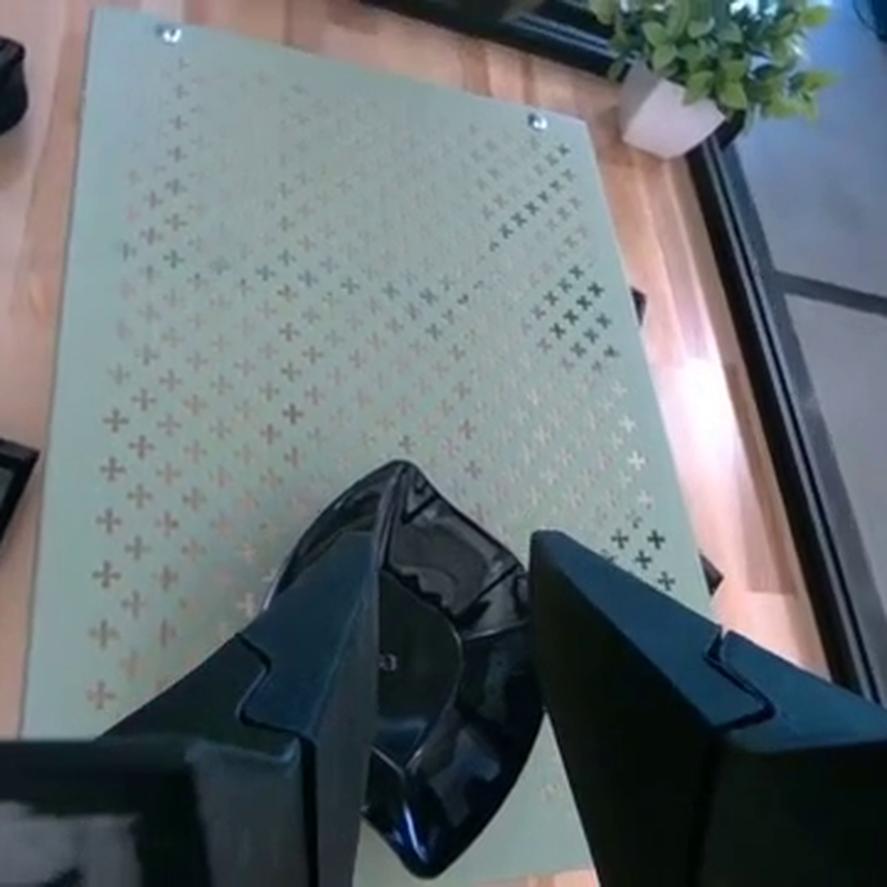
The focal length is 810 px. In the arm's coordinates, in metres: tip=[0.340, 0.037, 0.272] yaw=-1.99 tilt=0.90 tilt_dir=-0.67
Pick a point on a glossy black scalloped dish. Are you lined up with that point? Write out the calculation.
Glossy black scalloped dish: at (457, 676)
Spot straight below the gripper: (285, 731)
Error right in the picture ~ 0.043 m
Error up in the picture ~ 0.014 m
Picture right, in the arm's axes = (cos(yaw), sin(yaw)) = (cos(-1.99), sin(-1.99)) = (-0.407, -0.913)
Picture up, in the arm's axes = (-sin(yaw), cos(yaw)) = (0.913, -0.407)
Move = error right * picture right + error up * picture up = 0.043 * (-0.407, -0.913) + 0.014 * (0.913, -0.407) = (-0.005, -0.045) m
New position = tip + move = (0.340, 0.037) + (-0.005, -0.045) = (0.335, -0.008) m
Distance to move = sqrt((-0.005)**2 + (-0.045)**2) = 0.045 m
Lined up (within 0.02 m)? 0.045 >= 0.02, so no
